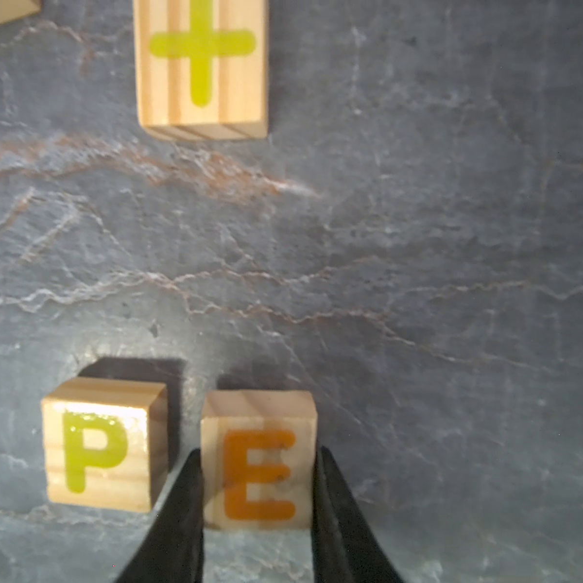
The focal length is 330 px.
How wide is the block @ x=256, y=426, for grasping purposes in centimeters? Roughly is fine.
3
